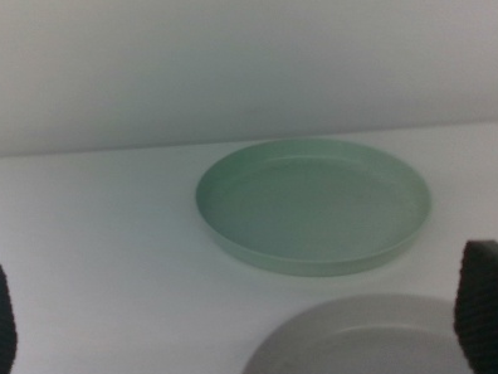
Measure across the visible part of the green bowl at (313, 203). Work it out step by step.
True span ~ 18.9 cm
Opposite edges: (198, 207), (430, 207)
Apparent span = 430 - 198 = 232 px
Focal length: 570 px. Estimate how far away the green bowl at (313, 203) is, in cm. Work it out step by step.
Distance = focal length * true span / apparent span = 570 * 18.9 / 232 = 46.4 cm
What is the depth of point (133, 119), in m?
0.625
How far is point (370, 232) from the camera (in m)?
0.447
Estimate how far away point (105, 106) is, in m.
0.617
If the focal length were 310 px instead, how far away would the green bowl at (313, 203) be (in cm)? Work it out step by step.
Distance = focal length * true span / apparent span = 310 * 18.9 / 232 = 25.3 cm
